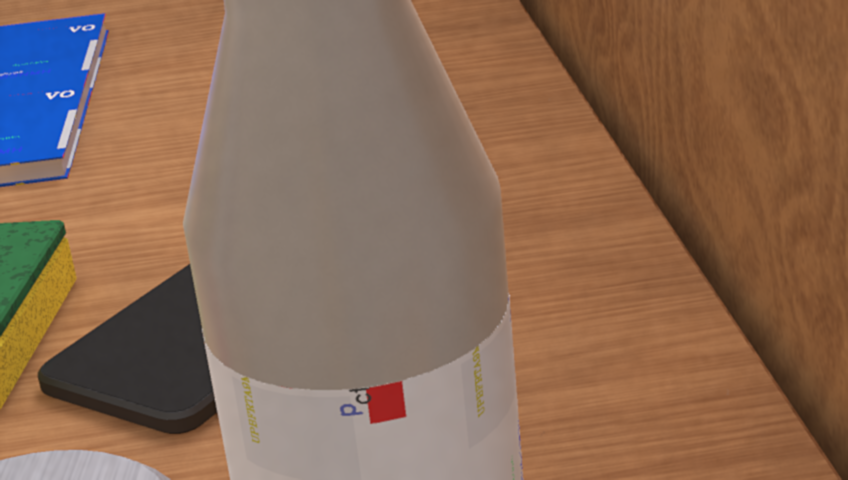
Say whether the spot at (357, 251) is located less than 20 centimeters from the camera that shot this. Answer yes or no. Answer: no
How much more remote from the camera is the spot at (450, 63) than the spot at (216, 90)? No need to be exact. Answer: 48 centimeters
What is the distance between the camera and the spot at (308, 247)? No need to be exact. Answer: 25 centimeters
